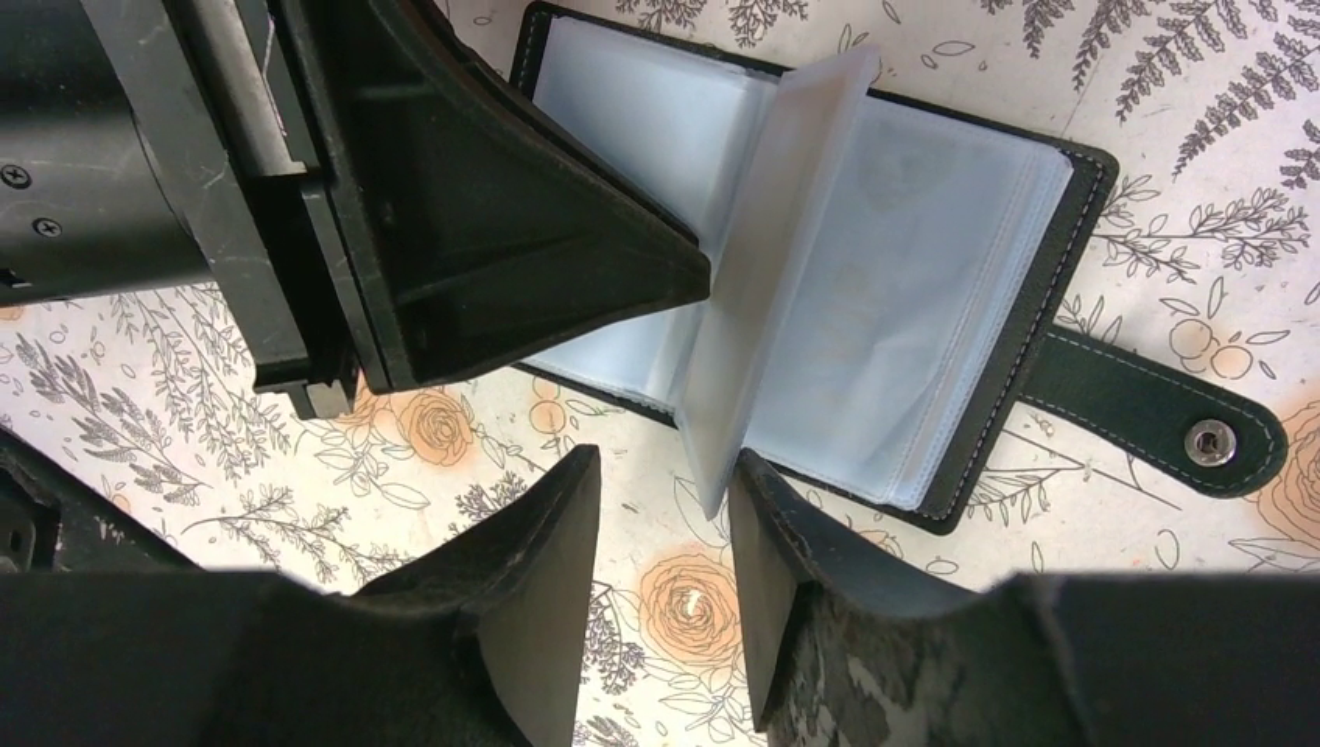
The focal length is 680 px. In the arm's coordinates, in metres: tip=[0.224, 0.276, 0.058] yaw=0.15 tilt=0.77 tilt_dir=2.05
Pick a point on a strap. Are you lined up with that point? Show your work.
Strap: pixel (1133, 400)
Spot straight below the gripper: (688, 441)
Gap right in the picture ≈ 0.107 m
Gap up in the picture ≈ 0.010 m
Picture right, in the arm's axes = (cos(yaw), sin(yaw)) = (cos(0.15), sin(0.15)) = (0.989, 0.149)
Picture up, in the arm's axes = (-sin(yaw), cos(yaw)) = (-0.149, 0.989)
Move = gap right × picture right + gap up × picture up = 0.107 × (0.989, 0.149) + 0.010 × (-0.149, 0.989) = (0.104, 0.026) m
Goal = tip + move = (0.224, 0.276) + (0.104, 0.026) = (0.328, 0.302) m
Distance to move = √(0.104² + 0.026²) = 0.107 m
Lined up (within 0.02 m)? 0.107 ≥ 0.02, so no
